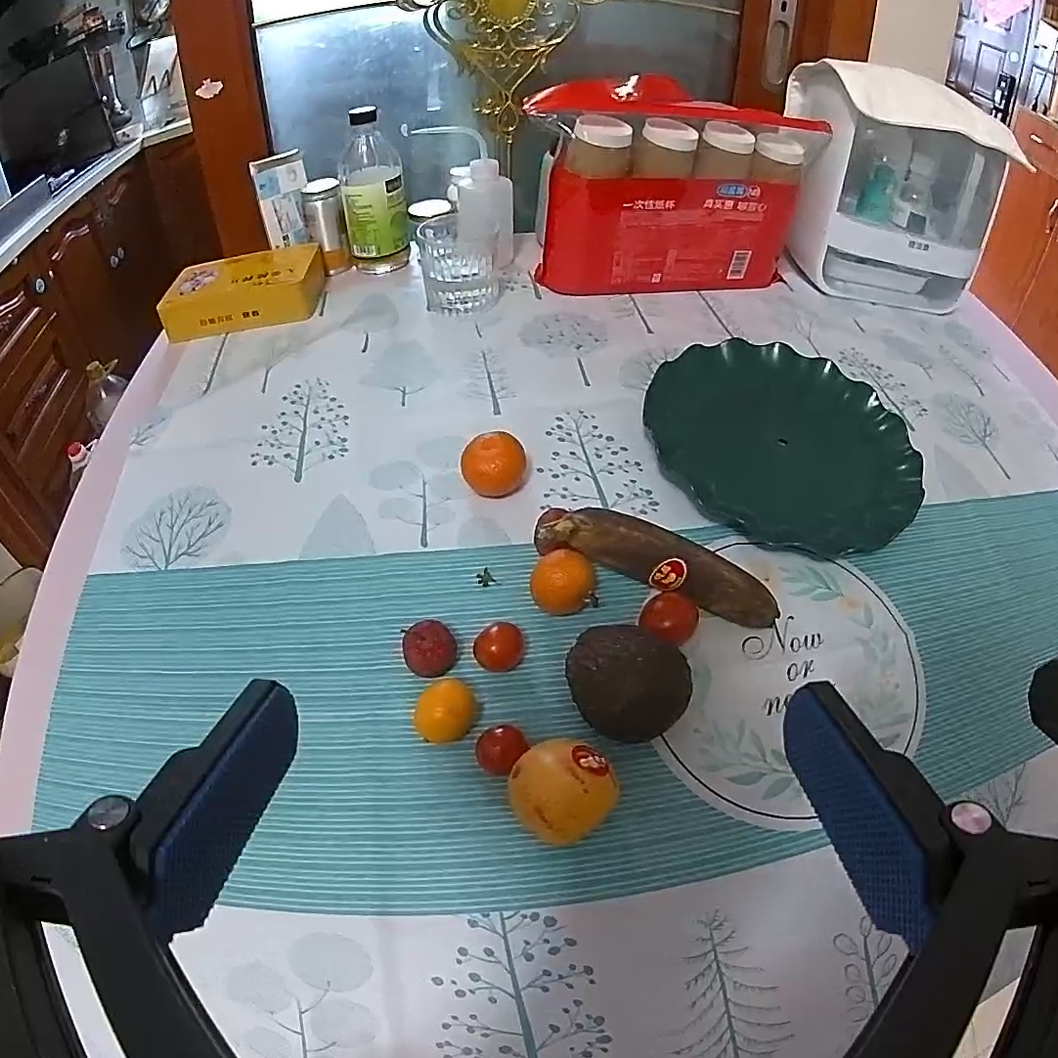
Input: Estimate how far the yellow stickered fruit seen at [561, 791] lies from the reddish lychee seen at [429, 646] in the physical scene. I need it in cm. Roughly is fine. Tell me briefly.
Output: Approximately 11 centimeters.
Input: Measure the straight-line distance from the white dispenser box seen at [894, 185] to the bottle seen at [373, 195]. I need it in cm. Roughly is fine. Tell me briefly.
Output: Straight line: 60 centimeters.
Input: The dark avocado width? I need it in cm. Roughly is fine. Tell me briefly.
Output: Around 7 centimeters, I'd say.
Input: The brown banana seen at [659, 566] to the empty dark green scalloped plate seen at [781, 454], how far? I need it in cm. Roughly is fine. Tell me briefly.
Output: I'd say 18 centimeters.
